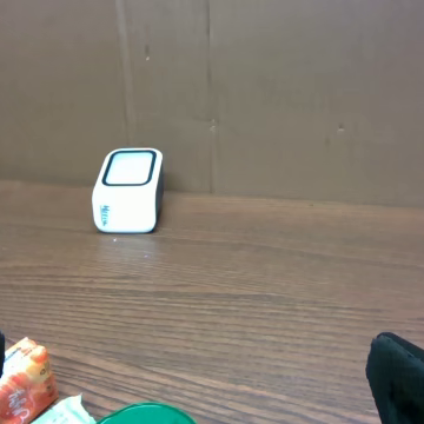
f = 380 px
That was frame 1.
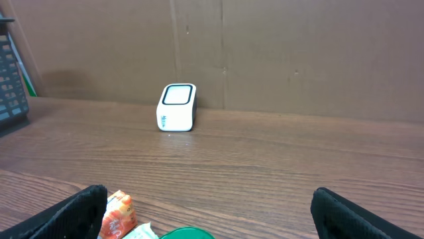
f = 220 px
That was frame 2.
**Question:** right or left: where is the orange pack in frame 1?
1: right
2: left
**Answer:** 2

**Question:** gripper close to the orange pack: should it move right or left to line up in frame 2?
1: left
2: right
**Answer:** 1

